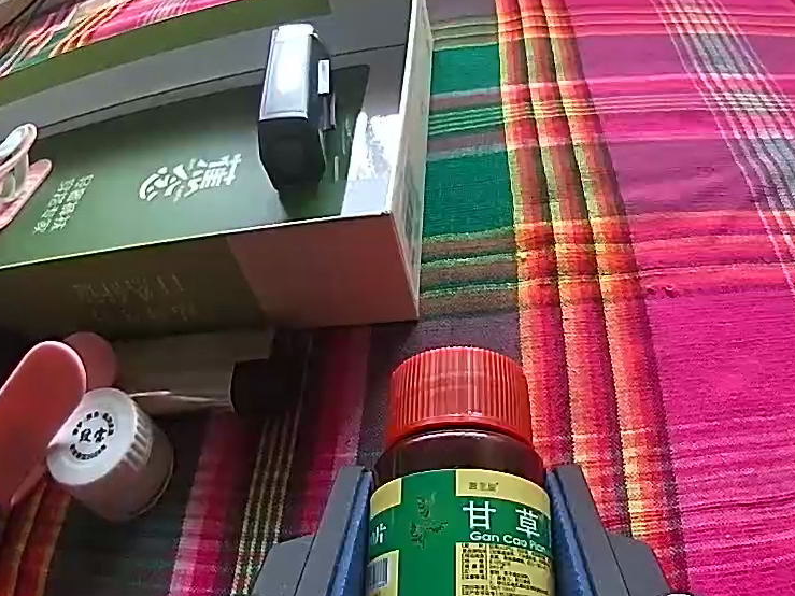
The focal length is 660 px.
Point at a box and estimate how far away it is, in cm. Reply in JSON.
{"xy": [196, 252], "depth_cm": 14.3}
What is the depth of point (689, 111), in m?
0.20
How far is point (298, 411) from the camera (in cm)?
15.2
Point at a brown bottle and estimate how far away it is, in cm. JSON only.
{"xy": [458, 528], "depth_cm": 9.6}
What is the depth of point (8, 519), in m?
0.14
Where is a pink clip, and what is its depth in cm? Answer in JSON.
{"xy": [4, 179], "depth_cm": 22.0}
